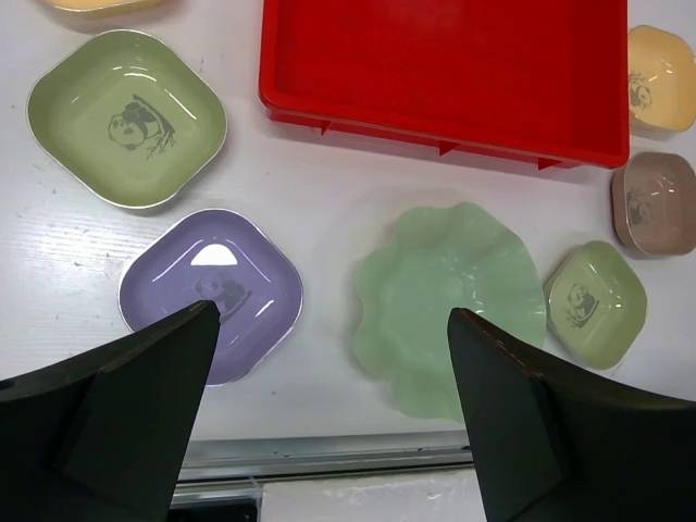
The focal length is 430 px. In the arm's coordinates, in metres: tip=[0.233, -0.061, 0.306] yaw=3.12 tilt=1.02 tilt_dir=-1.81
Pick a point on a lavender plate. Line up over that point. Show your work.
Lavender plate: at (213, 256)
Spot straight below the gripper: (246, 309)
Gap right in the picture: about -0.033 m
Gap up in the picture: about 0.051 m
Picture right, in the arm's axes = (cos(yaw), sin(yaw)) = (cos(3.12), sin(3.12)) = (-1.000, 0.022)
Picture up, in the arm's axes = (-sin(yaw), cos(yaw)) = (-0.022, -1.000)
Move = gap right * picture right + gap up * picture up = -0.033 * (-1.000, 0.022) + 0.051 * (-0.022, -1.000) = (0.032, -0.052) m
Goal = tip + move = (0.233, -0.061) + (0.032, -0.052) = (0.265, -0.113) m
Distance to move = sqrt(0.032^2 + (-0.052)^2) = 0.061 m
Lined up before the move (within 0.02 m)? 0.061 >= 0.02, so no
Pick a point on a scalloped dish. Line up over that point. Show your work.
Scalloped dish: at (443, 261)
Spot straight below the gripper: (246, 309)
Gap right in the picture: about 0.224 m
Gap up in the picture: about 0.057 m
Picture right, in the arm's axes = (cos(yaw), sin(yaw)) = (cos(3.12), sin(3.12)) = (-1.000, 0.022)
Picture up, in the arm's axes = (-sin(yaw), cos(yaw)) = (-0.022, -1.000)
Move = gap right * picture right + gap up * picture up = 0.224 * (-1.000, 0.022) + 0.057 * (-0.022, -1.000) = (-0.225, -0.052) m
Goal = tip + move = (0.233, -0.061) + (-0.225, -0.052) = (0.008, -0.113) m
Distance to move = sqrt((-0.225)^2 + (-0.052)^2) = 0.231 m
Lined up before the move (within 0.02 m)? 0.231 >= 0.02, so no
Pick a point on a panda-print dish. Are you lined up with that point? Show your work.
Panda-print dish: at (122, 113)
Spot straight below the gripper: (246, 309)
Gap right in the picture: about -0.122 m
Gap up in the picture: about 0.183 m
Picture right, in the arm's axes = (cos(yaw), sin(yaw)) = (cos(3.12), sin(3.12)) = (-1.000, 0.022)
Picture up, in the arm's axes = (-sin(yaw), cos(yaw)) = (-0.022, -1.000)
Move = gap right * picture right + gap up * picture up = -0.122 * (-1.000, 0.022) + 0.183 * (-0.022, -1.000) = (0.118, -0.186) m
Goal = tip + move = (0.233, -0.061) + (0.118, -0.186) = (0.351, -0.247) m
Distance to move = sqrt(0.118^2 + (-0.186)^2) = 0.220 m
Lined up (within 0.02 m)? 0.220 >= 0.02, so no
